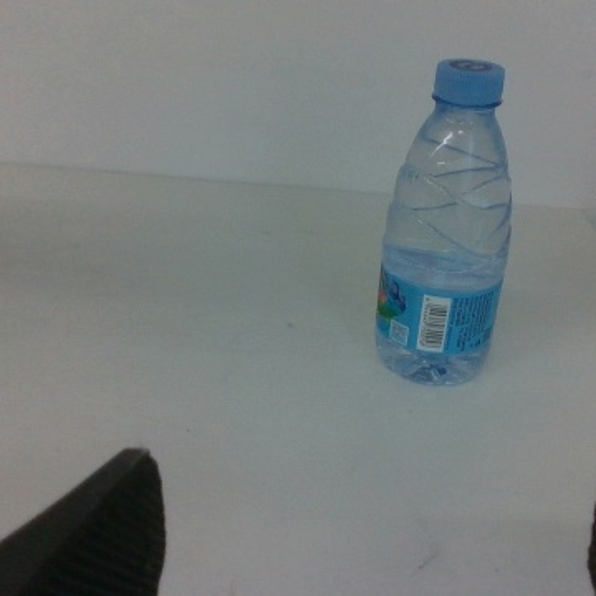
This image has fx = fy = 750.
In the gripper's frame, the blue cap at (467,85) sits relative to its pointing line, up or down, at 4.2 centimetres up.
Horizontally, the bottle at (446,247) is offset from the gripper to the right.
Ignoring sideways offset, the bottle at (446,247) is ahead of the fingertips along the gripper's pointing direction by 25.9 centimetres.
The side-to-side move that centers the gripper on the blue cap at (467,85) is 4.9 centimetres to the right.
The axial distance from the jaws to the blue cap at (467,85) is 26.1 centimetres.
